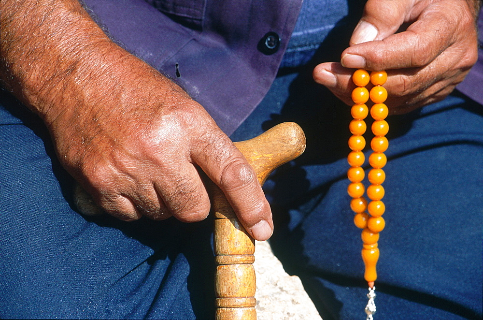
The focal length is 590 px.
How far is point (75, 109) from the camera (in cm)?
39.2
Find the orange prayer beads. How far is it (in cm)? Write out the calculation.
Location: (374, 160)
Opposite edges: (364, 71), (370, 287)
Apparent size = √((370 - 364)² + (287 - 71)²) = 216 px
Physical size ≈ 16.5 cm
Depth = focal length × physical size / apparent size = 590 × 16.5 / 216 = 45.1 cm
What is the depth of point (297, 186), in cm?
52.2
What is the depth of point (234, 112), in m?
0.46
